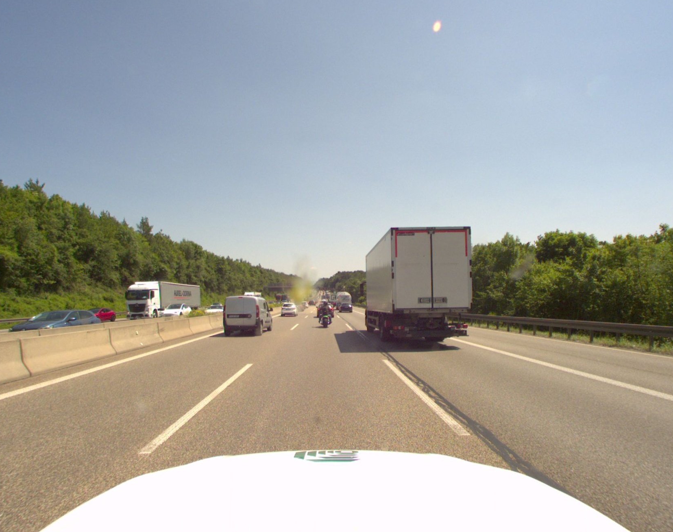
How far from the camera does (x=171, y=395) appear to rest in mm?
6328

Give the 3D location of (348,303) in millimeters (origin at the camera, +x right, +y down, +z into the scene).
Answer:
(1615, 5618, 58312)

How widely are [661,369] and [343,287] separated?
6416 centimetres

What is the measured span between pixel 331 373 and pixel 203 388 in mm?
2684

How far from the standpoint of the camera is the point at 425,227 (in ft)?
41.3

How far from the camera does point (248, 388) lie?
681 centimetres

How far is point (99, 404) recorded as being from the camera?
5760 mm

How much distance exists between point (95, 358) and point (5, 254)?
39.3 meters

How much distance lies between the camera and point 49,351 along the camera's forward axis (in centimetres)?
891

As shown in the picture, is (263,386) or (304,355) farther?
(304,355)

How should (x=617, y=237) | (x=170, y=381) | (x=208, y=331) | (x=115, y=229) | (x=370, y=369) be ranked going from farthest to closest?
(x=115, y=229) > (x=617, y=237) > (x=208, y=331) > (x=370, y=369) > (x=170, y=381)

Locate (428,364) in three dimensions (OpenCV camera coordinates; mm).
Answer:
(2226, 2377, 9547)

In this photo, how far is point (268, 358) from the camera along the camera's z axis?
10641 mm

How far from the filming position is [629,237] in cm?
2639

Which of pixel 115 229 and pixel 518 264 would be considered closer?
pixel 518 264

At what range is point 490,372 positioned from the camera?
831 cm

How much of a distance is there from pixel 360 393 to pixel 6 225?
56.0 metres

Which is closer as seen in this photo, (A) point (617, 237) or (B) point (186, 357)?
(B) point (186, 357)

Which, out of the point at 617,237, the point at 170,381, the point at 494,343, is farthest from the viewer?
the point at 617,237

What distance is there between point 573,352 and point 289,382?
8.62 m

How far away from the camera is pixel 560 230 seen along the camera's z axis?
43.6 meters

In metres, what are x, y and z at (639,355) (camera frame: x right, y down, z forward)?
(8.11, 2.41, 10.78)

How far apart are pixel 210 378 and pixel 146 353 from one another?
5495mm
